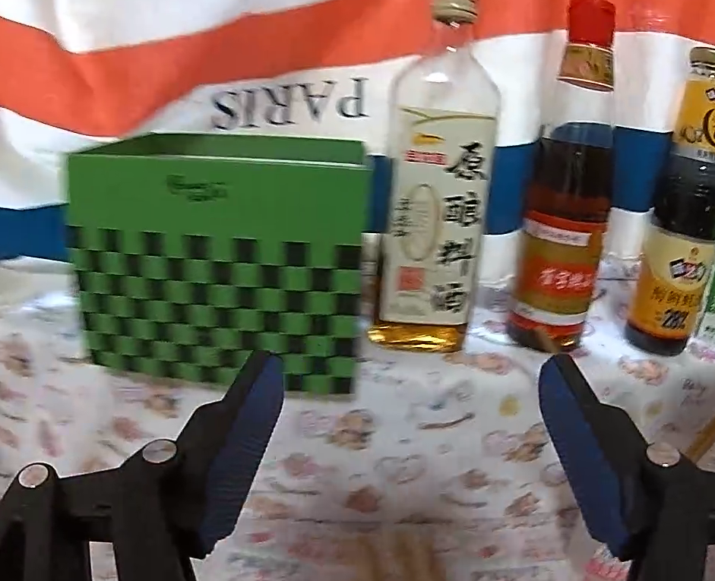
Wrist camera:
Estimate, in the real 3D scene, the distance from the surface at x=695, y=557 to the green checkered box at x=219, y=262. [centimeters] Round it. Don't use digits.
twenty-three centimetres

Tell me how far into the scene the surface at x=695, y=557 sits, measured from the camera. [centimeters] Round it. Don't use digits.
five centimetres

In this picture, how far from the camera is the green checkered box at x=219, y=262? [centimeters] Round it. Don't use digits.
twenty-four centimetres

